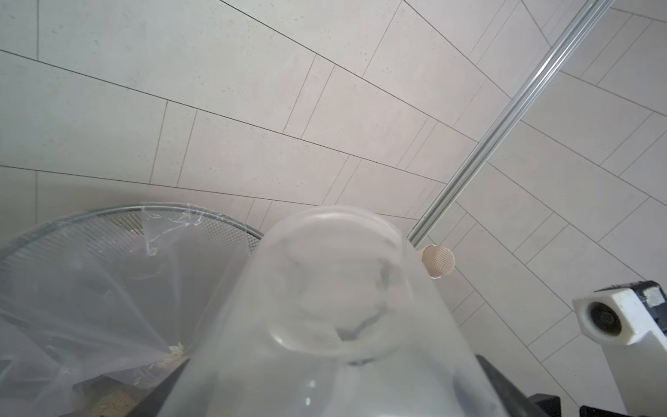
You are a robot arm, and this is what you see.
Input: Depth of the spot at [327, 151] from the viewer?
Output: 56.4 cm
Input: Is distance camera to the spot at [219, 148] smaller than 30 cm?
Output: no
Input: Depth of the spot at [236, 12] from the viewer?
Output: 35.7 cm
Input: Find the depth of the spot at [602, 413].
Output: 22.9 cm
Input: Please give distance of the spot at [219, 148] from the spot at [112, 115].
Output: 14.0 cm
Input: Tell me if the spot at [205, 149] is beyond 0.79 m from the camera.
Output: no
